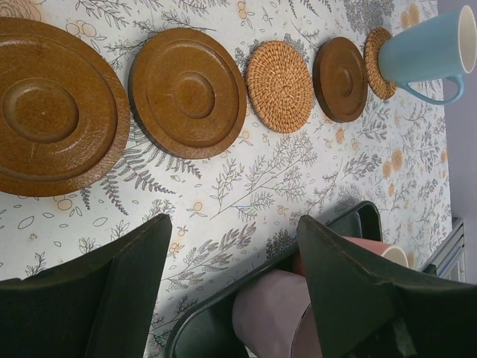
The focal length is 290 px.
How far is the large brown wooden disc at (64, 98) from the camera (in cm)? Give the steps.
True span ≈ 10.5 cm
Edges: (64, 31), (64, 193)
Span in pixels = 193 - 31 = 162 px
Distance from the camera = focal length * true span / span in pixels = 290 * 10.5 / 162 = 18.8 cm
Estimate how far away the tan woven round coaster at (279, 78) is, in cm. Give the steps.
True span ≈ 9.7 cm
Edges: (265, 42), (294, 130)
Span in pixels = sqrt((294 - 265)^2 + (130 - 42)^2) = 93 px
Distance from the camera = focal length * true span / span in pixels = 290 * 9.7 / 93 = 30.2 cm
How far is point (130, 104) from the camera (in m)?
0.222
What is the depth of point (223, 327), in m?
0.283
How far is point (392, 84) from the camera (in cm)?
46.5
